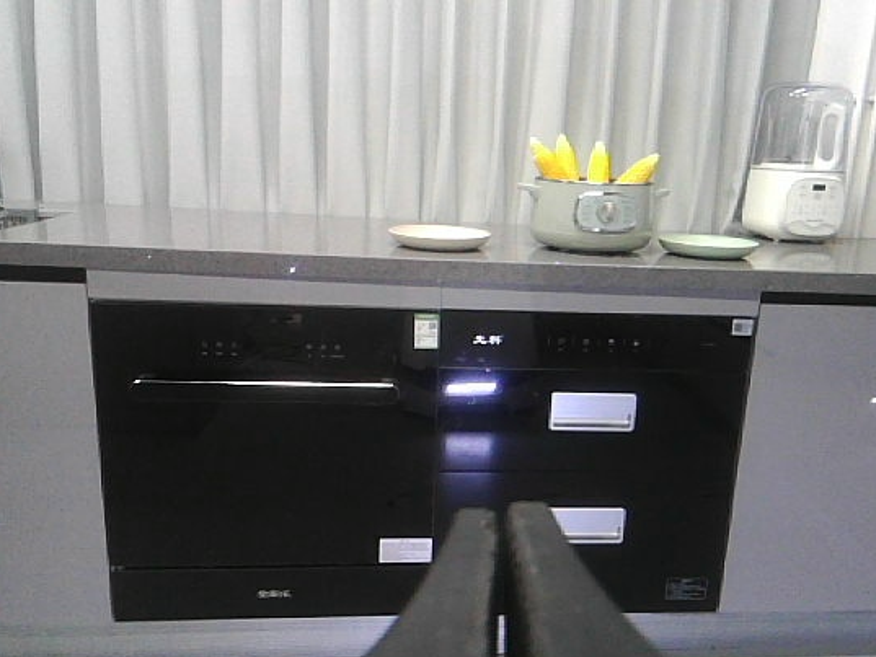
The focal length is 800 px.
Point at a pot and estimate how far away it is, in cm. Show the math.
Pixel: (576, 216)
Opposite edges: (532, 213), (653, 219)
Size in the image = sqrt((653 - 532)^2 + (219 - 213)^2) = 121 px
Physical size: about 23.2 cm
Distance = focal length * physical size / size in the image = 800 * 23.2 / 121 = 153.4 cm
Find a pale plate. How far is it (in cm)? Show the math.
Pixel: (700, 245)
Opposite edges: (661, 244), (754, 248)
Size in the image = sqrt((754 - 661)^2 + (248 - 244)^2) = 93 px
Physical size: about 17.6 cm
Distance = focal length * physical size / size in the image = 800 * 17.6 / 93 = 151.4 cm
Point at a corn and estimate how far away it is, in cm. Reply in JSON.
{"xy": [641, 170], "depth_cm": 160.9}
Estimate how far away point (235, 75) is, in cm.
187.0
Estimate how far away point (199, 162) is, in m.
1.919
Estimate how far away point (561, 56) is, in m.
1.913
